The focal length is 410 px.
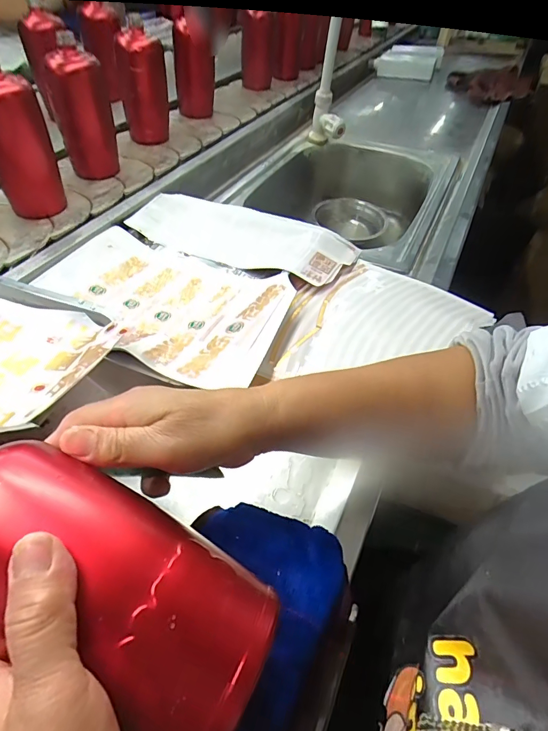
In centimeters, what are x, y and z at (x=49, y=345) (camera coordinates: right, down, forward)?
(-22.0, -1.9, 40.1)

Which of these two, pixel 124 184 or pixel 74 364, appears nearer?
pixel 74 364

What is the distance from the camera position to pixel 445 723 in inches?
6.97

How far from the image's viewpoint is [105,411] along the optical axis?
0.781ft

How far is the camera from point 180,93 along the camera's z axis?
93.9 cm

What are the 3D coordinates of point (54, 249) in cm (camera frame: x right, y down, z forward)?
(-29.3, -15.5, 54.6)

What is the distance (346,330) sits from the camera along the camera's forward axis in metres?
0.490

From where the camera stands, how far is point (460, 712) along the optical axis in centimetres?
17.7

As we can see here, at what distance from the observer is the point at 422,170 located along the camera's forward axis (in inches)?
35.05

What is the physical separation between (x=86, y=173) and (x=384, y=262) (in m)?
0.526

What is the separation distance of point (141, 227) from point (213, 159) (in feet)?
0.911

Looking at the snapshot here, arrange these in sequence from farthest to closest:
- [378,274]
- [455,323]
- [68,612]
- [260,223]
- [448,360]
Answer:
1. [260,223]
2. [378,274]
3. [455,323]
4. [448,360]
5. [68,612]

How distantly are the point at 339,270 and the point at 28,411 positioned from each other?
0.408 meters

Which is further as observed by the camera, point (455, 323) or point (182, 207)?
point (182, 207)

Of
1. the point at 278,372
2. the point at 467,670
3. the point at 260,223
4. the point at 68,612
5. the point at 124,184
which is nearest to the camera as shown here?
the point at 68,612

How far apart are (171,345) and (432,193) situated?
570 millimetres

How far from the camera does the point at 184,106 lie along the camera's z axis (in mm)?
956

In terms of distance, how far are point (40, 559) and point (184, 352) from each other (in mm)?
297

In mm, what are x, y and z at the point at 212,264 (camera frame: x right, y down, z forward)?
(-87, -143, 583)

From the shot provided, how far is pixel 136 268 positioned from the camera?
1.856 ft

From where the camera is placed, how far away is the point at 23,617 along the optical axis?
14.7cm

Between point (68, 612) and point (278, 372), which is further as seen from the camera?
point (278, 372)

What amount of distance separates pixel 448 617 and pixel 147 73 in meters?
0.902
